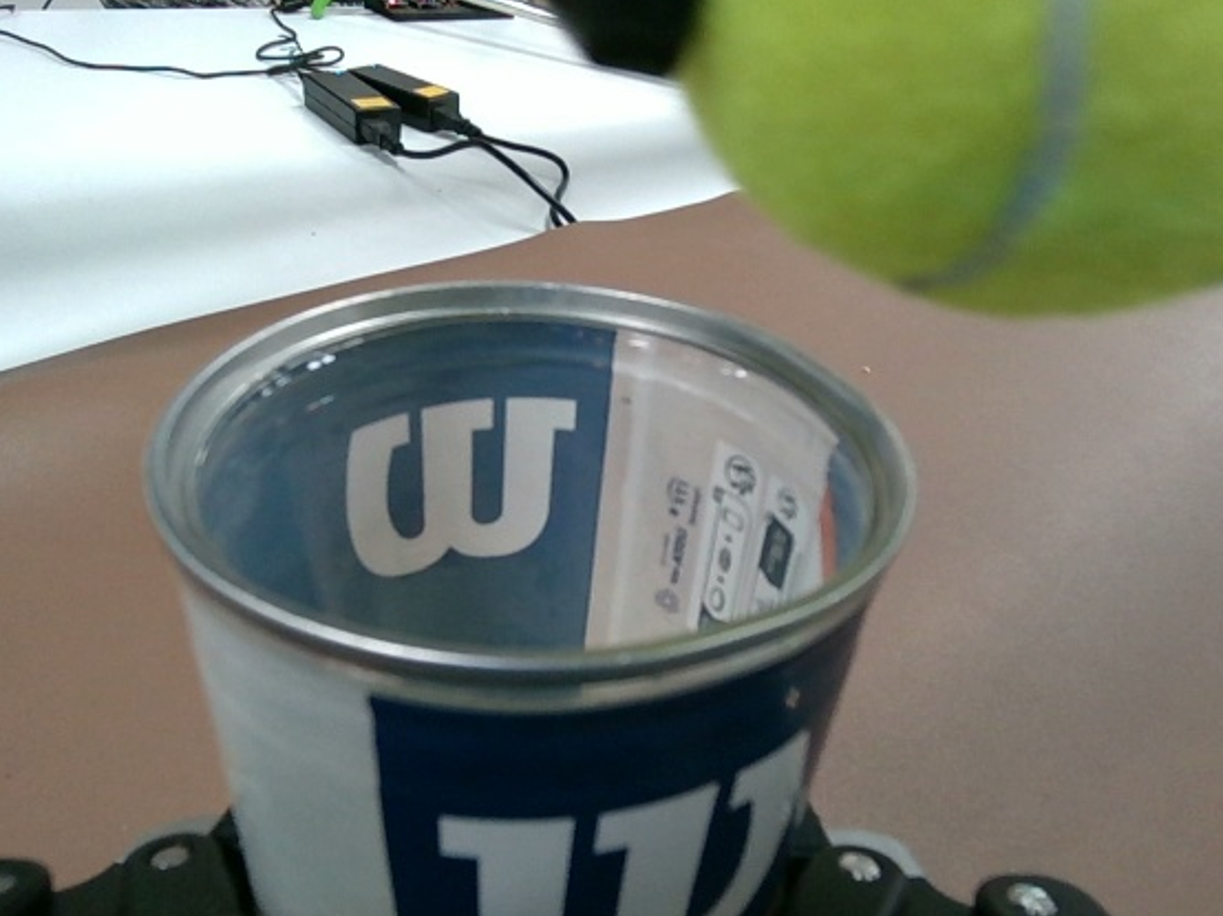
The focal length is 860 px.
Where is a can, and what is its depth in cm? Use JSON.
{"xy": [530, 555], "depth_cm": 14.3}
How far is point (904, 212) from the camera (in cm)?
9.8
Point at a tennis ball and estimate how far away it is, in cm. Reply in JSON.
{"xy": [1003, 124], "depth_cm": 8.9}
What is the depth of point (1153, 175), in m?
0.09
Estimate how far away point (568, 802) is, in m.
0.08
